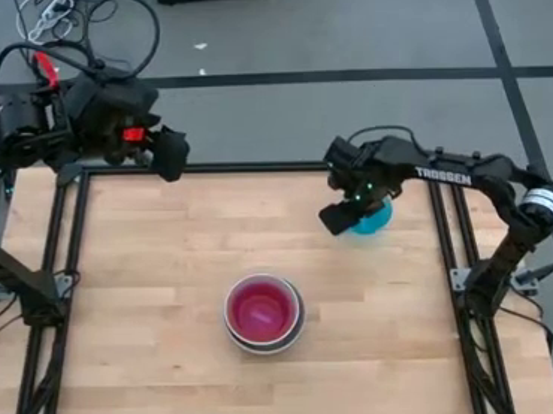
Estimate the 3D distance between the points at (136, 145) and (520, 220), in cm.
56.7
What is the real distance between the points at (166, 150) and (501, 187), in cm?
48.6
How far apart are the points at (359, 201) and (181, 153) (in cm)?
43.2
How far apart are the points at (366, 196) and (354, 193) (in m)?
0.033
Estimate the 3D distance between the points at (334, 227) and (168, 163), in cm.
41.9
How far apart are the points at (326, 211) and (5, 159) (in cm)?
60.0
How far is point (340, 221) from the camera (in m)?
0.956
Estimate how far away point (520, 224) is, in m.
0.706
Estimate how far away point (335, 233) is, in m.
0.965
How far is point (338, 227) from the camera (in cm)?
95.3
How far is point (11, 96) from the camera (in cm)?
54.4
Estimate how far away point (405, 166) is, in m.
0.795
